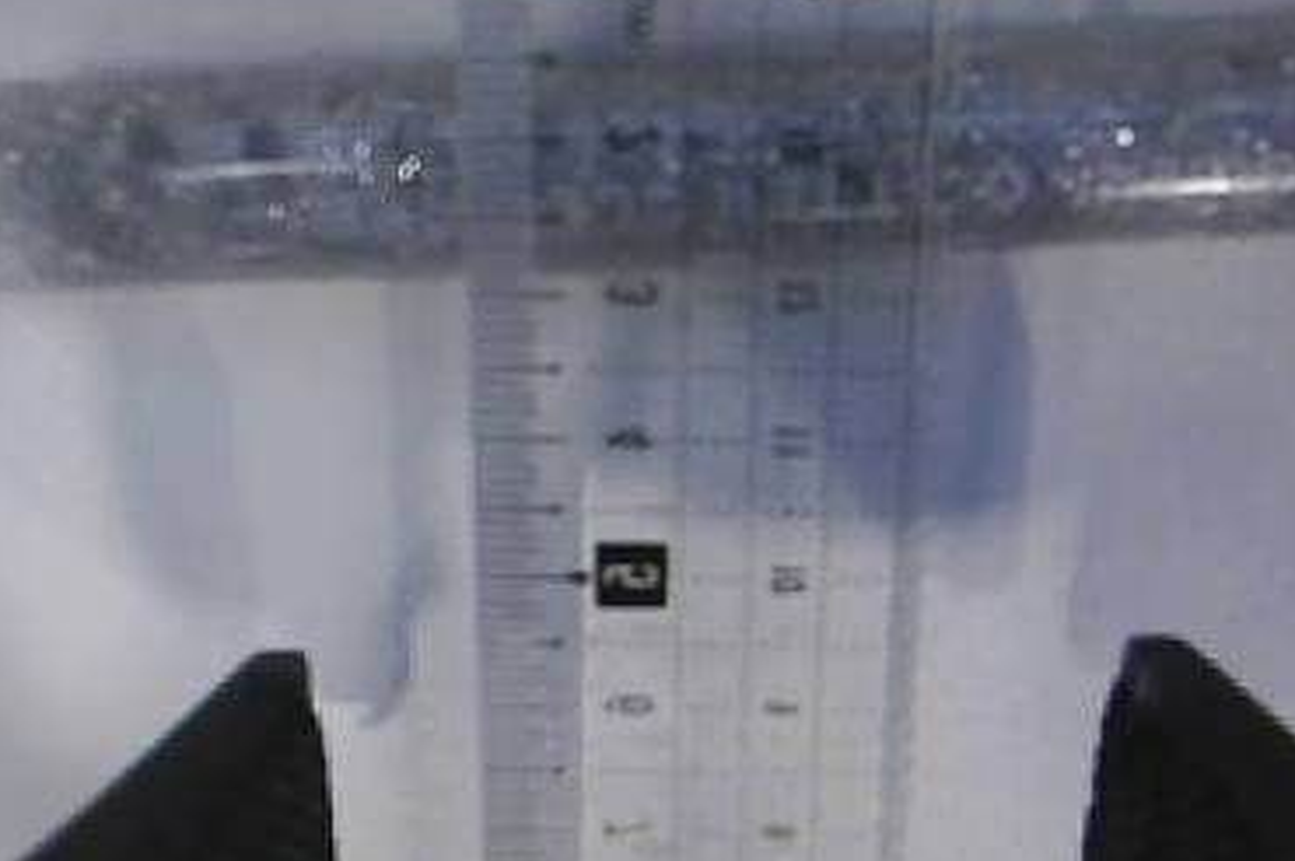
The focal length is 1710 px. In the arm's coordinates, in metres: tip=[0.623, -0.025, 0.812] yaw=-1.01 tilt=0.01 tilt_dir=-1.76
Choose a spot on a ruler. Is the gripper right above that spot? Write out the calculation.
Ruler: at (712, 467)
Going straight down, the gripper lands at: (704, 693)
Gap right in the picture: about 0.000 m
Gap up in the picture: about 0.017 m
Picture right, in the arm's axes = (cos(yaw), sin(yaw)) = (cos(-1.01), sin(-1.01)) = (0.532, -0.847)
Picture up, in the arm's axes = (-sin(yaw), cos(yaw)) = (0.847, 0.532)
Move = gap right * picture right + gap up * picture up = 0.000 * (0.532, -0.847) + 0.017 * (0.847, 0.532) = (0.014, 0.009) m
Goal = tip + move = (0.623, -0.025) + (0.014, 0.009) = (0.637, -0.016) m
Length of the move = sqrt(0.014^2 + 0.009^2) = 0.017 m
Lined up (within 0.02 m)? 0.017 < 0.02, so yes
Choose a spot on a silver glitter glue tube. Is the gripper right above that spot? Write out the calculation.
Silver glitter glue tube: at (785, 148)
Going straight down, the gripper lands at: (704, 693)
Gap right in the picture: about 0.005 m
Gap up in the picture: about 0.040 m
Picture right, in the arm's axes = (cos(yaw), sin(yaw)) = (cos(-1.01), sin(-1.01)) = (0.532, -0.847)
Picture up, in the arm's axes = (-sin(yaw), cos(yaw)) = (0.847, 0.532)
Move = gap right * picture right + gap up * picture up = 0.005 * (0.532, -0.847) + 0.040 * (0.847, 0.532) = (0.037, 0.017) m
Goal = tip + move = (0.623, -0.025) + (0.037, 0.017) = (0.660, -0.008) m
Length of the move = sqrt(0.037^2 + 0.017^2) = 0.041 m
Lined up (within 0.02 m)? 0.041 >= 0.02, so no
